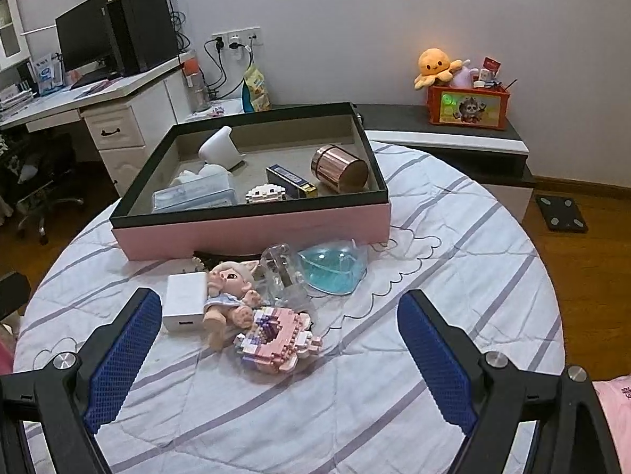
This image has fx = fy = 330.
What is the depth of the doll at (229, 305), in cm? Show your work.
Physical size ≈ 4.4 cm
Opposite edges: (204, 305), (260, 305)
Apparent size = 260 - 204 = 56 px
Depth = focal length · physical size / apparent size = 330 · 4.4 / 56 = 25.9 cm
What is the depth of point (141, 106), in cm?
119.9
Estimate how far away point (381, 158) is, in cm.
42.2
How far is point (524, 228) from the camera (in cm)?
115.1
